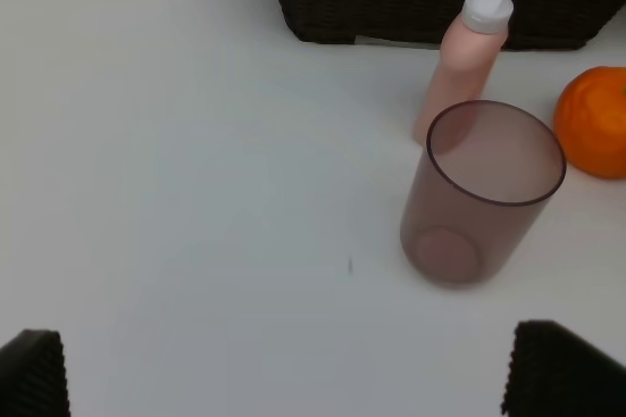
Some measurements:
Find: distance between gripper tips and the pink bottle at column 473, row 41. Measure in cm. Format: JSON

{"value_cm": 32.2}

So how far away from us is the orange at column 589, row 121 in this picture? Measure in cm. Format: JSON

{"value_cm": 43.5}

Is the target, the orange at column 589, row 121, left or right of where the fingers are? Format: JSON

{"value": "right"}

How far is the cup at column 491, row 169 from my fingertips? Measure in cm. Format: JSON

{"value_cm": 28.4}

